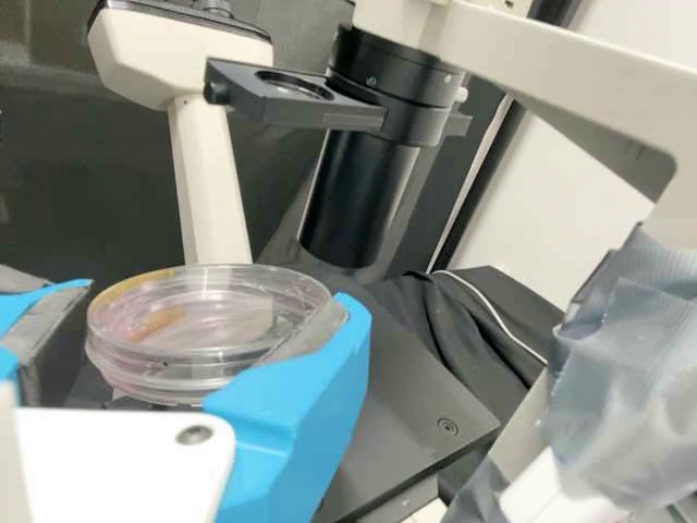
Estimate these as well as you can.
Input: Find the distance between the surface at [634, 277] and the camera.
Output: 12.8 cm.
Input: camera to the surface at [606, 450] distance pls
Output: 11.6 cm.
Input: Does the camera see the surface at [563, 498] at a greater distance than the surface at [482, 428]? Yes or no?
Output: No.
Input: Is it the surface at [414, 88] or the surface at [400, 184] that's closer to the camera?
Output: The surface at [414, 88].
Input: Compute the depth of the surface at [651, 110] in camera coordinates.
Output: 12.5 cm.
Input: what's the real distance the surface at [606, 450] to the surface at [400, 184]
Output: 14.5 cm.
